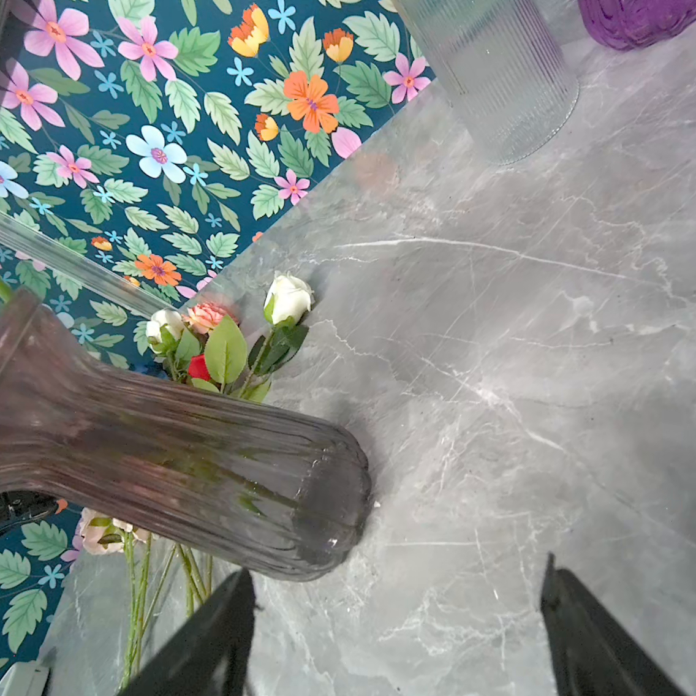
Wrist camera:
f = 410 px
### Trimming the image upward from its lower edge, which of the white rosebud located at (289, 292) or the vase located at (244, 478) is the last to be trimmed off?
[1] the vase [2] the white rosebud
2

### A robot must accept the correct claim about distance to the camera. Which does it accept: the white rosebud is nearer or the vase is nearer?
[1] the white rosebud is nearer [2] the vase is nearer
2

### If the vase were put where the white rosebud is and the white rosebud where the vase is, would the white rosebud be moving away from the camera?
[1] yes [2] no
2

